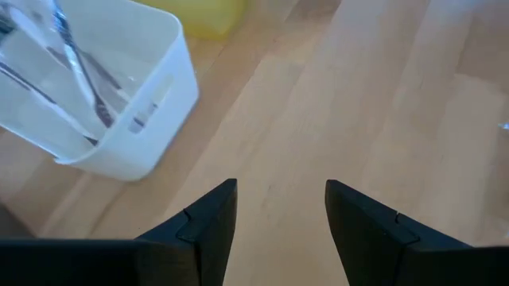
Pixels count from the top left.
Question: In the image from the wrist camera, what shift lines the gripper up on the white bin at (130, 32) in centimetres?
Answer: Left 13.4 cm, up 7.4 cm

Question: After a 10 cm push forward along its pointing axis, is the end effector still shy of the white bin? Write 1 for yes and 0 for no.
Answer: 1

